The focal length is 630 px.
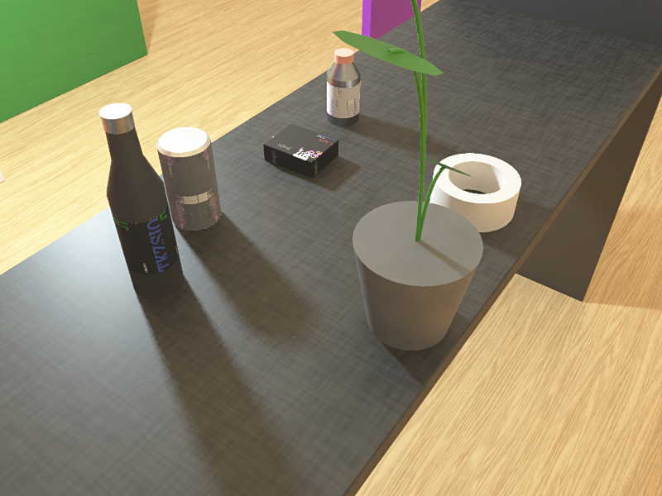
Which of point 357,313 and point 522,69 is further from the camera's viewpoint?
point 522,69

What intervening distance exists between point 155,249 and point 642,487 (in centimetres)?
116.8

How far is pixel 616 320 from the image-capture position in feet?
5.493

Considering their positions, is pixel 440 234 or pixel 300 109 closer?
pixel 440 234

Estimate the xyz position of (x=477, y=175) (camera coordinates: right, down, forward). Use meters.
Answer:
(0.206, -0.101, 0.885)

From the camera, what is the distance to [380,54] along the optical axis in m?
0.448

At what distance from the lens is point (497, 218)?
821 mm

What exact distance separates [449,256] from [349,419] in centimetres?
18.8

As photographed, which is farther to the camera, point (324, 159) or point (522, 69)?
point (522, 69)

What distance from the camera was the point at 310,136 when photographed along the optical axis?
3.128 feet

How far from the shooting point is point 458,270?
60.6 cm

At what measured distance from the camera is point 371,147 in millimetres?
985

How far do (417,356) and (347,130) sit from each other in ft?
1.535

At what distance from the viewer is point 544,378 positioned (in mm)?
1534

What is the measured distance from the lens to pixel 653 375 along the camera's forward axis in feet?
5.051

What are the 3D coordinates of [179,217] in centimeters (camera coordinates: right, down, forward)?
(-19.7, -3.9, 81.9)

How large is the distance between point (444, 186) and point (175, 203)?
348mm
